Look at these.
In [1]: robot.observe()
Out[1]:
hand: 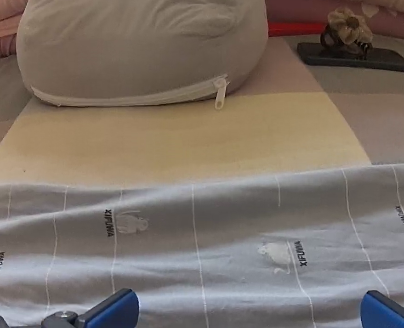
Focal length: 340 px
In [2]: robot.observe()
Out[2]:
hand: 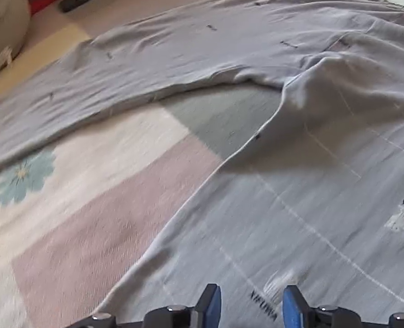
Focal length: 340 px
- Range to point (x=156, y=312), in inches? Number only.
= 3.8
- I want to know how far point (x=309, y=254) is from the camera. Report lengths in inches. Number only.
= 7.2
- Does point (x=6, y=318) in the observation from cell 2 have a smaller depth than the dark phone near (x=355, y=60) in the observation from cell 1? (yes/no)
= Yes.
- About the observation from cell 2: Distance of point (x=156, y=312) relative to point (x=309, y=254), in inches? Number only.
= 4.6
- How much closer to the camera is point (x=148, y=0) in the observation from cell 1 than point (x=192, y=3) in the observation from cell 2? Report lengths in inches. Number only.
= 3.7
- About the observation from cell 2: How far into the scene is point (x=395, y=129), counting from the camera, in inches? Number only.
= 9.2
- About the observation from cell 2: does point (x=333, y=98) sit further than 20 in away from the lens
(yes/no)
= No.
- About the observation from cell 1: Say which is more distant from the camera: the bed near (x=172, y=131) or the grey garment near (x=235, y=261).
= bed
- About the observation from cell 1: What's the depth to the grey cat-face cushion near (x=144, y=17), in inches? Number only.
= 13.2
